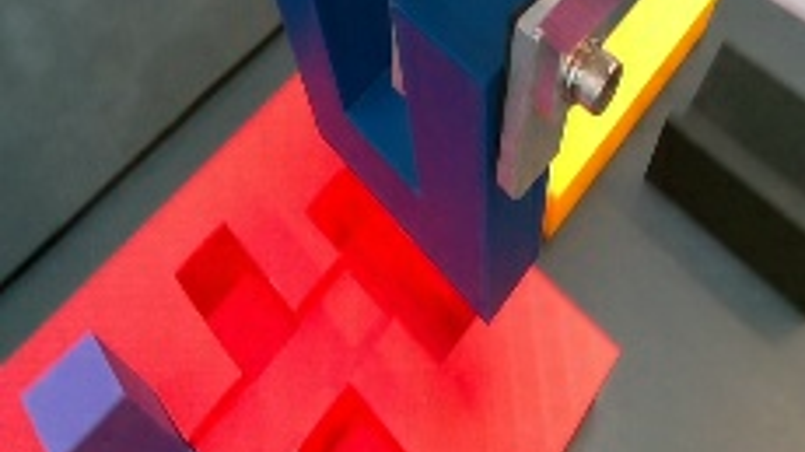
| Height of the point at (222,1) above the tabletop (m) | 0.03 |
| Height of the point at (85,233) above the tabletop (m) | 0.00 |
